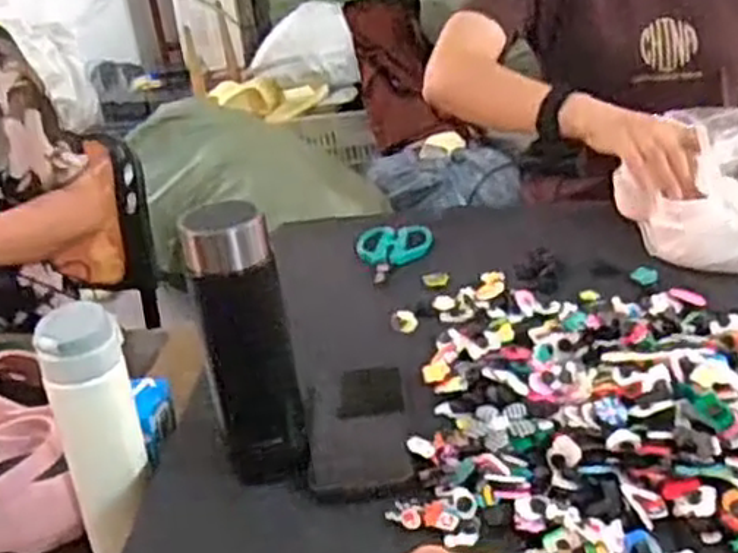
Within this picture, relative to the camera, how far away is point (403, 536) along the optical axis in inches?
24.57

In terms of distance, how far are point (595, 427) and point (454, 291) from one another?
0.281m

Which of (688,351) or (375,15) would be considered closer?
(688,351)

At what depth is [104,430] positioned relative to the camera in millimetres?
746

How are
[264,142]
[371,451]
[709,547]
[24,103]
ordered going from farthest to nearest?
1. [264,142]
2. [24,103]
3. [371,451]
4. [709,547]

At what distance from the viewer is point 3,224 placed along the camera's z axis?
4.254 ft

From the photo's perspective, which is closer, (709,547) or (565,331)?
(709,547)

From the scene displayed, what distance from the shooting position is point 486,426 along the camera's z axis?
27.44 inches

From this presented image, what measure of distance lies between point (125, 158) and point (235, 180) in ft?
3.013

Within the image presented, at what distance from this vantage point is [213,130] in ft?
8.311

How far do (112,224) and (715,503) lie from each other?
4.152 ft

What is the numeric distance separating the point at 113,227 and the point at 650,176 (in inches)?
40.67

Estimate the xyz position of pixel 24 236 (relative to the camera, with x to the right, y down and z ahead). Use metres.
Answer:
(-0.491, -0.057, 1.321)

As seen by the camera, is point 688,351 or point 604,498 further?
point 688,351

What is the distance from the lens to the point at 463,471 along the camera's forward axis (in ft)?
2.173

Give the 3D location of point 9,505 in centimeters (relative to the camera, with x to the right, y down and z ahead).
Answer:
(-30.9, 19.7, 78.9)

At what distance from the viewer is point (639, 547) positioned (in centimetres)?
57.0

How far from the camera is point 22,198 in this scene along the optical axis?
4.268 feet

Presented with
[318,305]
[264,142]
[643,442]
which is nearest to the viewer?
[643,442]

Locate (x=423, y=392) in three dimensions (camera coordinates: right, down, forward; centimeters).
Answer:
(4.6, 9.7, 77.3)

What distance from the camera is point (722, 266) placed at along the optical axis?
89.8 cm

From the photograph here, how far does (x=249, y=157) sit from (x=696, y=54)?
1590 mm

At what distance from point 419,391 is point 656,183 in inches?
12.72
